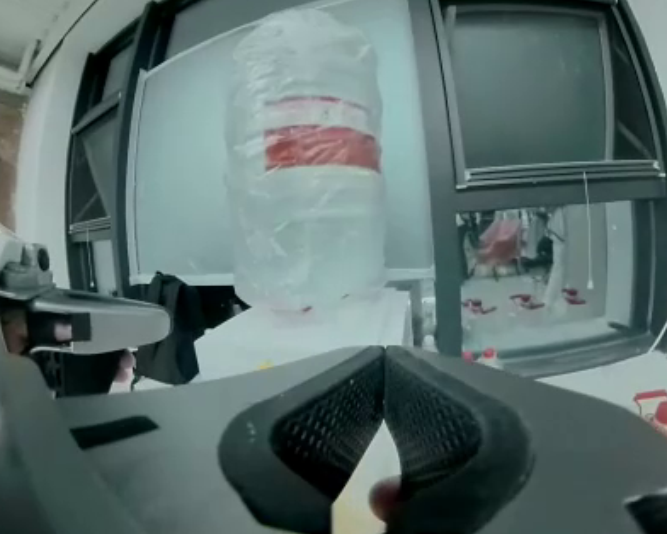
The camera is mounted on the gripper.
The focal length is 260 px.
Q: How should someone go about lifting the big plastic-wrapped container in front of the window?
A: Support it from underneath with both hands, since it may be heavy and the loose plastic wrap could slip.
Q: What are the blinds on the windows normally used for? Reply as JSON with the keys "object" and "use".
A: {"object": "window blinds", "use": "blocking light and giving privacy"}
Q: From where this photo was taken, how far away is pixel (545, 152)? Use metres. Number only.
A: 0.722
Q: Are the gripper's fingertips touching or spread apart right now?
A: Touching at the tips
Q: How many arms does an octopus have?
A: An octopus has eight arms.
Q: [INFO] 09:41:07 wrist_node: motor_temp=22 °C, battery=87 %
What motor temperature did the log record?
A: 22 °C
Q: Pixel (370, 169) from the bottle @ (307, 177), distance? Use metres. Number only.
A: 0.101
